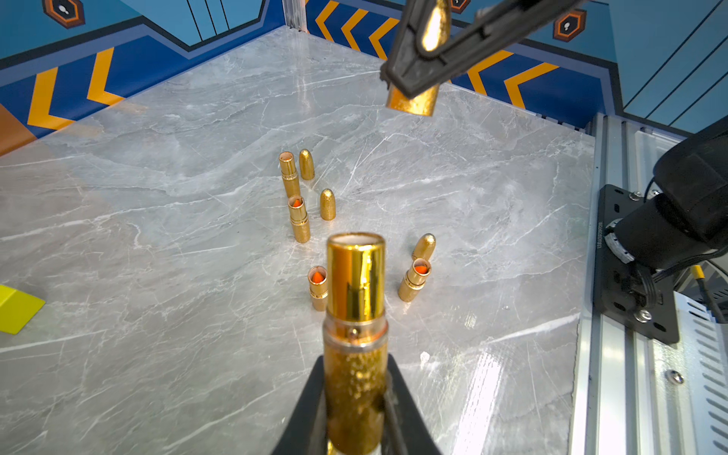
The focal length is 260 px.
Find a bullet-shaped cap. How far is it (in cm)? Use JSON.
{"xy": [327, 203], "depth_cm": 29.4}
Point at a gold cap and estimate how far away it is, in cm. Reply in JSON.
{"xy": [355, 248], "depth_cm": 6.5}
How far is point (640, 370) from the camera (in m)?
0.24
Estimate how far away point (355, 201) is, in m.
0.33
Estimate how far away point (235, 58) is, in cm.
53.1
